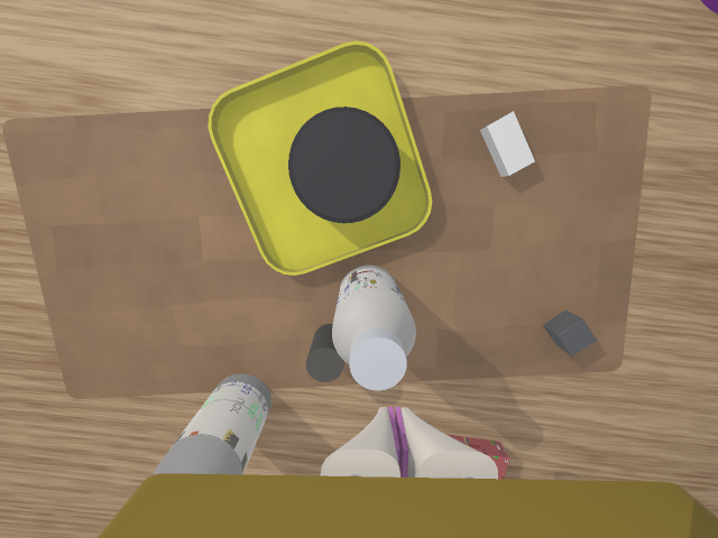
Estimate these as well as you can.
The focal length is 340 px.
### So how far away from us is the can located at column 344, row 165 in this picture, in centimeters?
25.2 cm

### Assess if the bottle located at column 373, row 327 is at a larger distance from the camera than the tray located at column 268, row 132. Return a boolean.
false

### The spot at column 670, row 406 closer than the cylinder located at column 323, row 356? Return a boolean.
false

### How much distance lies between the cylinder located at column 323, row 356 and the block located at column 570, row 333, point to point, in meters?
0.214 m

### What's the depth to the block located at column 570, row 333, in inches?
11.5 in

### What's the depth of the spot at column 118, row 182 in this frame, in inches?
11.4 in

